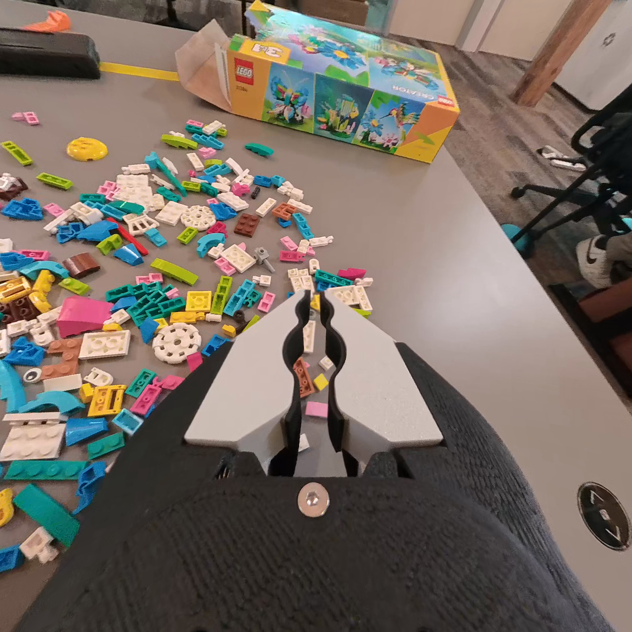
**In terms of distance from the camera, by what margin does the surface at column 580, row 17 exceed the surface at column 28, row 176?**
1818 millimeters

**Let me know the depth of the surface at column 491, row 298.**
247 millimeters

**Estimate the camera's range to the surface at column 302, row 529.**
46 millimeters

